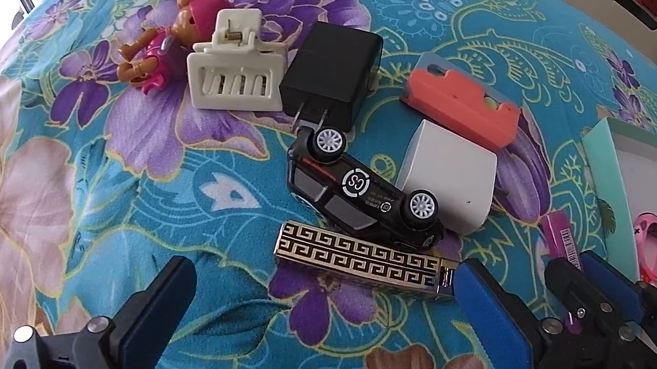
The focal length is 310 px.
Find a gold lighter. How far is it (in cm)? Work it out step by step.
Position in the image: (363, 259)
Endpoints: (361, 281), (371, 242)
Span in the image = sqrt((371 - 361)^2 + (281 - 242)^2) = 40 px
Actual span: about 1.5 cm
Distance = focal length * actual span / span in the image = 310 * 1.5 / 40 = 11.6 cm
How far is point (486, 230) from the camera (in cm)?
14.3
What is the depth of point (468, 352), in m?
0.112
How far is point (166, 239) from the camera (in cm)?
12.7
